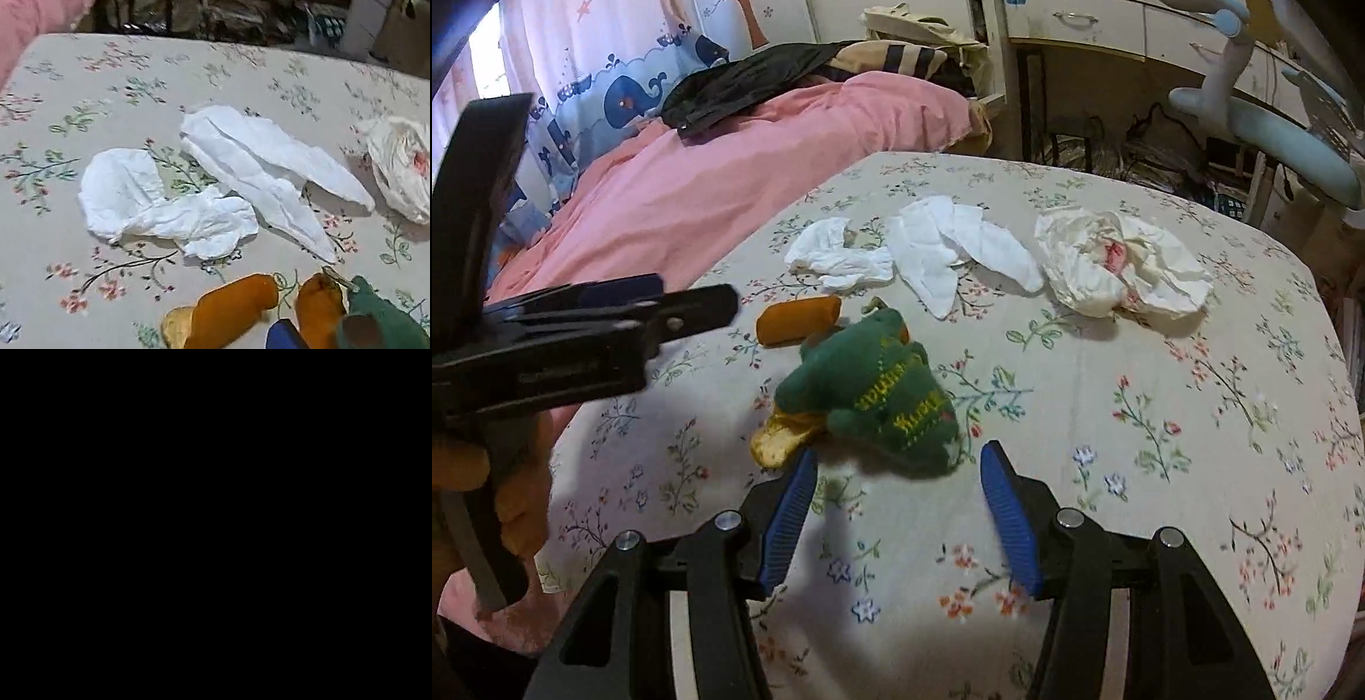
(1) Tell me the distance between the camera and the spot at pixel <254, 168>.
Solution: Looks like 23.3 cm.
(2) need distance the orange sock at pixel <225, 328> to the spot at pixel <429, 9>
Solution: Looks like 102.0 cm.
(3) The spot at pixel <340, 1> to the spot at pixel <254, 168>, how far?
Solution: 151.3 cm
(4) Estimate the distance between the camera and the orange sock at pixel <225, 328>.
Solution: Looks like 15.0 cm.
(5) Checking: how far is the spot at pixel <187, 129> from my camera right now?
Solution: About 24.9 cm.
